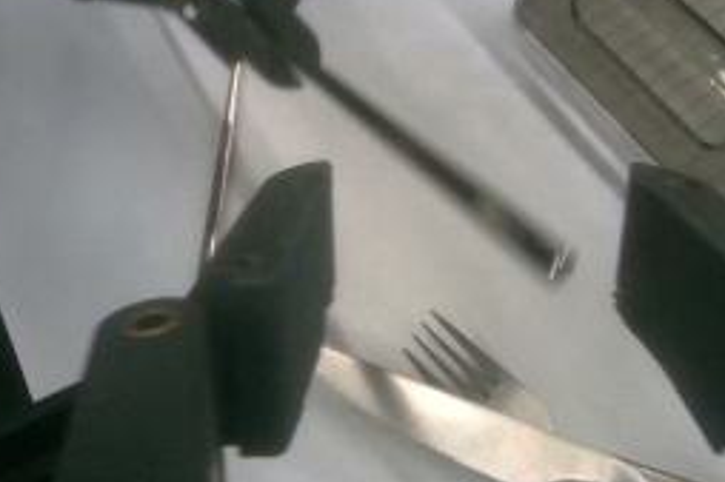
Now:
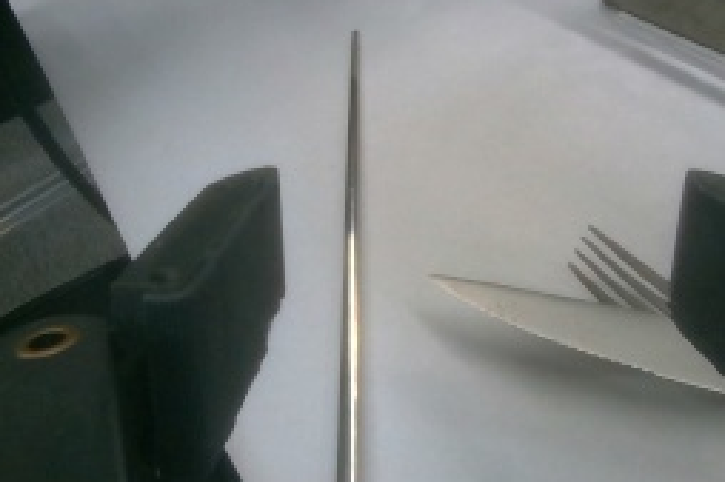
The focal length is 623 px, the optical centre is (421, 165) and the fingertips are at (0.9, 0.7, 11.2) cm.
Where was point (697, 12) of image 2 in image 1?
[595, 68]
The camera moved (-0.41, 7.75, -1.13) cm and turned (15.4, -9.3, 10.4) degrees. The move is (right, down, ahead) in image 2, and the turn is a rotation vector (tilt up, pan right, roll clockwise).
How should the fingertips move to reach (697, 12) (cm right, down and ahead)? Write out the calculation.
Same point in image 1: (595, 68)
Lens distortion: small
Without the rotation = (595, 68) rotated by (-15.4, 9.3, -10.4) degrees = (701, 194)
Disparity in y = 194 - 12 = 182 px
Pixels from centre = 194 - 165 = 29 px
Depth = (focal length * move down - pixels from centre * move ahead) / disparity = (623 * 7.75 - 29 * (-1.13)) / 182 = (4828.25 - (-32.77)) / 182 = 4861.02 / 182 = 26.7 cm
Right of the camera = (x - centre x) * depth / focal length = (697 - 421) * 26.7 / 623 = 11.8 cm
Down from the camera = (y - centre y) * depth / focal length = (12 - 165) * 26.7 / 623 = -6.6 cm
From the fingertips = (right, down, depth) - fingertips = (11.8, -6.6, 26.7) - (0.9, 0.7, 11.2) = (10.9, -7.3, 15.5) cm
Between the fingers? no
